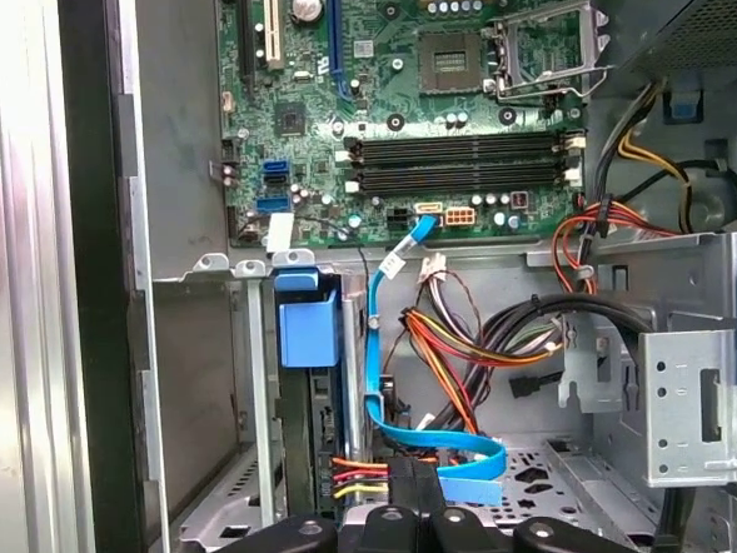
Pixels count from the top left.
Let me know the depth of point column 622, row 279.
Around 288 millimeters.
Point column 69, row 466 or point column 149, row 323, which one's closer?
Point column 149, row 323, by the look of it.
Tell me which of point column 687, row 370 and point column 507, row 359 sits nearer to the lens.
That's point column 687, row 370.
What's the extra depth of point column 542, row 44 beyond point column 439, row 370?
It's 51 millimeters farther away.
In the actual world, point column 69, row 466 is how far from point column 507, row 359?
Looks like 340 millimeters.
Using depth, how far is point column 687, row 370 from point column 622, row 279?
Around 110 millimeters, point to point.
